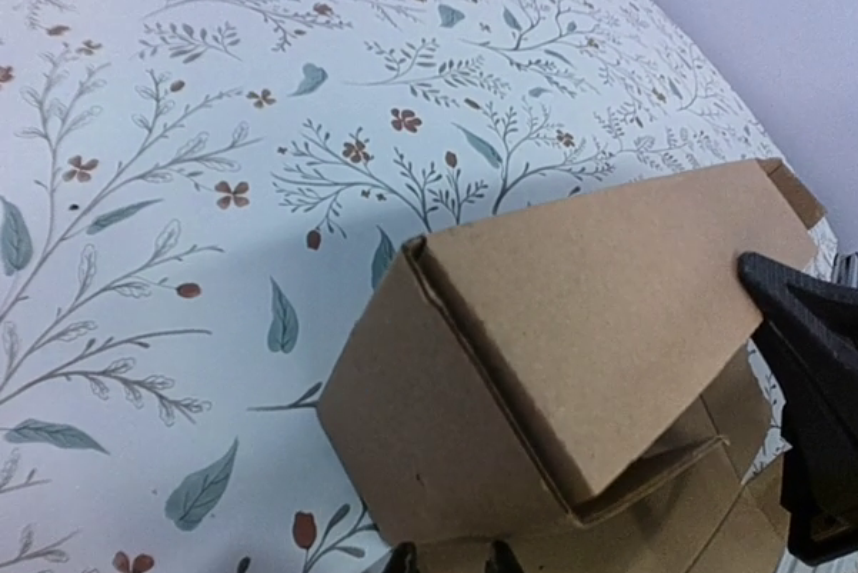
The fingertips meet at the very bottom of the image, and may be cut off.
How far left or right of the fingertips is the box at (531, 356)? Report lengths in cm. 1.2 cm to the right
